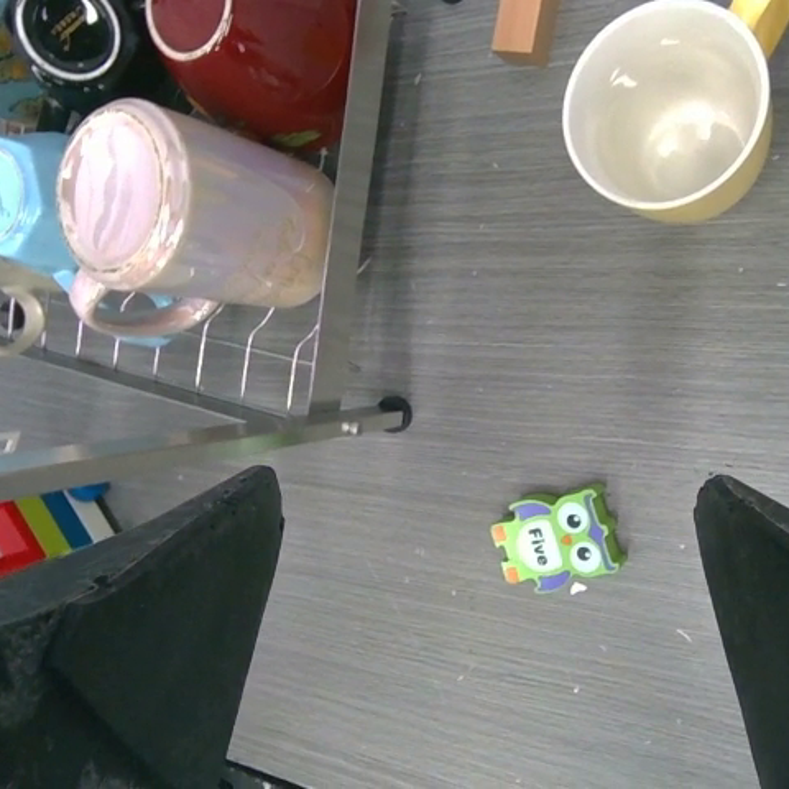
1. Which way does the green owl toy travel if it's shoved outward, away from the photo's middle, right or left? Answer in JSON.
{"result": "right"}
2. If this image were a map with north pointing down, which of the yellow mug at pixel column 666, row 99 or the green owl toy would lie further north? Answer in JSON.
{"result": "the green owl toy"}
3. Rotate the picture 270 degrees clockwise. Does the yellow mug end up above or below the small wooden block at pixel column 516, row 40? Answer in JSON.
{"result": "above"}
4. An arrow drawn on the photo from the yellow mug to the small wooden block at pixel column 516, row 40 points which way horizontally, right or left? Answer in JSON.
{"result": "left"}
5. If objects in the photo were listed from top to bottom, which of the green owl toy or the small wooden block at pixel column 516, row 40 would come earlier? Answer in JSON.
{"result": "the small wooden block"}
